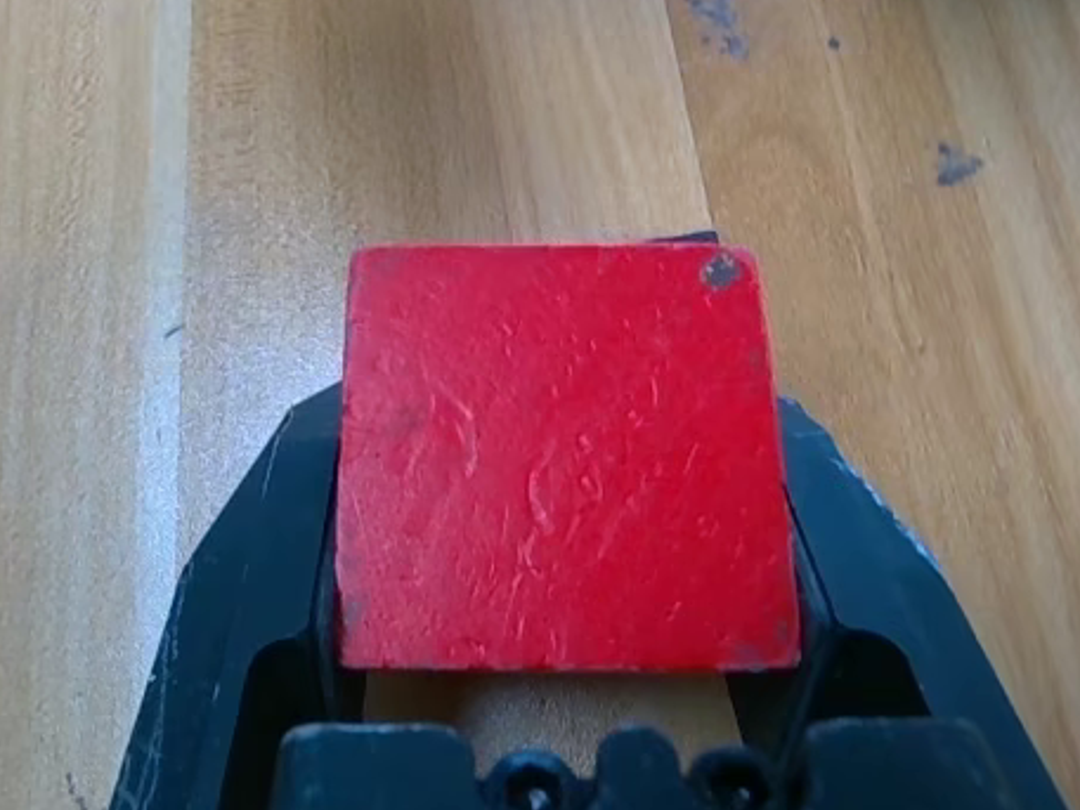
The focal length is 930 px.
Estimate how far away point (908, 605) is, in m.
0.08
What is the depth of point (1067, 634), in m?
0.11
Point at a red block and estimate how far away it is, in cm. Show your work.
Pixel: (558, 480)
Endpoints: (341, 456), (781, 456)
Size in the image = 781 - 341 = 440 px
Physical size ≈ 4.4 cm
Distance = focal length * physical size / size in the image = 930 * 4.4 / 440 = 9.3 cm
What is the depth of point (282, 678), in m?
0.08
